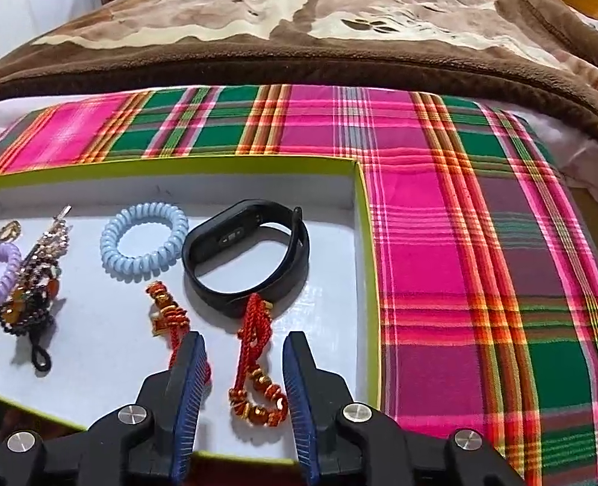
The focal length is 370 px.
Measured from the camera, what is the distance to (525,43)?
0.75 metres

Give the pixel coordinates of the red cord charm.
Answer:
[255, 365]

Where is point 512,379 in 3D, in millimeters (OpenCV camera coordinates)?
(100, 60, 141)

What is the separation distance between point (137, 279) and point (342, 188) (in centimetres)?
12.1

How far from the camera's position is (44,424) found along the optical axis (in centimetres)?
12.4

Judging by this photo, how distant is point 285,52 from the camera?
1.451ft

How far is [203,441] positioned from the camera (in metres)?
0.13

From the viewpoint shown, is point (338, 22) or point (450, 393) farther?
point (338, 22)

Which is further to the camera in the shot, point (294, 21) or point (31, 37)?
point (31, 37)

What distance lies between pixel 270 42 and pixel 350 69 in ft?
0.67

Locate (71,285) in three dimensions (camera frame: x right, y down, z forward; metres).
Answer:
(-0.125, 0.023, 0.177)

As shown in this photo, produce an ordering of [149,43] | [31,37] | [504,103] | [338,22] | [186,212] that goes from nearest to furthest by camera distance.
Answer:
1. [186,212]
2. [504,103]
3. [149,43]
4. [338,22]
5. [31,37]

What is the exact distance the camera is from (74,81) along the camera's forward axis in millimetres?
476

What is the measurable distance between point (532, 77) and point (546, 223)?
31.7cm

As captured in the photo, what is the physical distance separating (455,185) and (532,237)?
0.06 meters

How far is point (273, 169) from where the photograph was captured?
0.663 ft

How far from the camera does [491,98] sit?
1.327ft

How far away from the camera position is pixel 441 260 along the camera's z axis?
0.620ft
